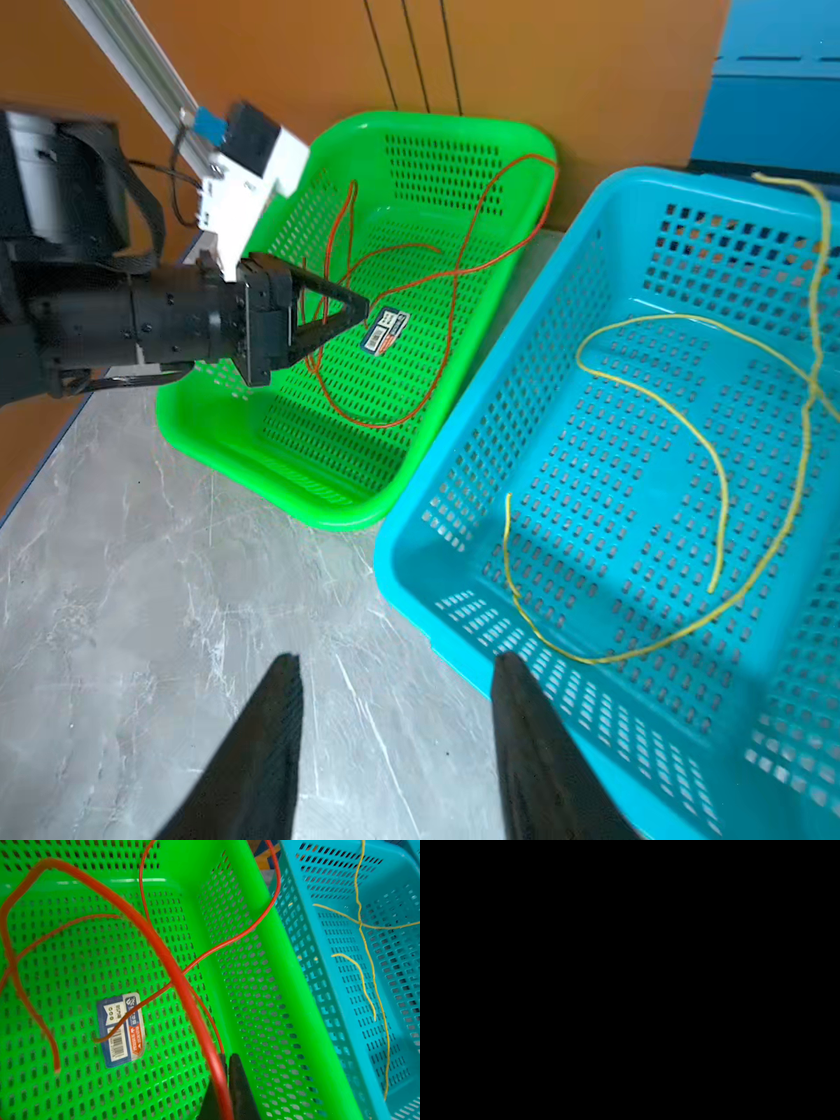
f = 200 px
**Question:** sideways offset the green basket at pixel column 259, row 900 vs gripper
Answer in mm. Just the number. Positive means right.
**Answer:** +25

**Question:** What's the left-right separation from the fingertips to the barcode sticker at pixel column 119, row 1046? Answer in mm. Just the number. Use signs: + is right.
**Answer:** -95

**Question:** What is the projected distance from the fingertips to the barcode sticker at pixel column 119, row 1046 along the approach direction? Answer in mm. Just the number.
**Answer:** 57

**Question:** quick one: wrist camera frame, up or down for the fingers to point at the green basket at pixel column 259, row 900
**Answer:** up

